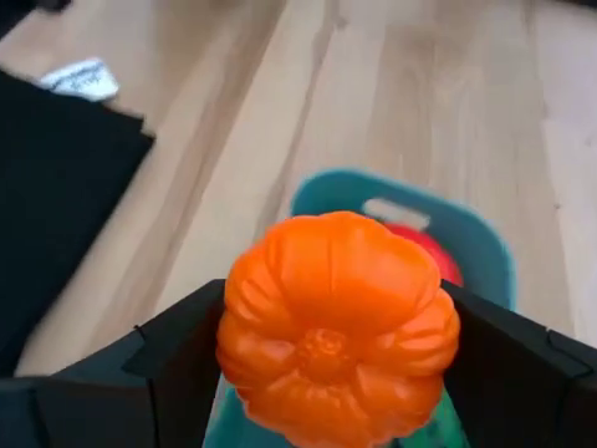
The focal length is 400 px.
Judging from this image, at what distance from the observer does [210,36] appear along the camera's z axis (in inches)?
12.58

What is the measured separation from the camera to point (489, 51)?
1.221ft

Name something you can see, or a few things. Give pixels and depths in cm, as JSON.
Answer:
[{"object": "white tag", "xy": [80, 80], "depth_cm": 26.9}]

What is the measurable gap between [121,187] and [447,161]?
0.220 m

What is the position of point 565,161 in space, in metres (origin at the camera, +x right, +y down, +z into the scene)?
(0.204, -0.048, 0.311)

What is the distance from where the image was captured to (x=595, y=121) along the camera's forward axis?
0.343 meters

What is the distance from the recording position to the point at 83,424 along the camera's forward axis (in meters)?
0.042

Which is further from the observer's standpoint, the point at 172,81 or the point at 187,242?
the point at 172,81

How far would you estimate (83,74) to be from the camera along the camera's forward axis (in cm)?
27.3

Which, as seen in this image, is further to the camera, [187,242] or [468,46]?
[468,46]

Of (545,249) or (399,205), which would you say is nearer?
(399,205)

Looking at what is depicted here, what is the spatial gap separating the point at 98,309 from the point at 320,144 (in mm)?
172

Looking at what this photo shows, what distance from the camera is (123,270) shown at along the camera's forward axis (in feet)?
0.691

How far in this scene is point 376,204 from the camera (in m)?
0.203

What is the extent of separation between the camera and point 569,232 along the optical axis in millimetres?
275

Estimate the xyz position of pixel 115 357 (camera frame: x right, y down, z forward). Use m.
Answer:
(-0.029, 0.021, 0.062)

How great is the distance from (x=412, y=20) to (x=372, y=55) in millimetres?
75

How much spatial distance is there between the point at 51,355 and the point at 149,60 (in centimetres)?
21.5
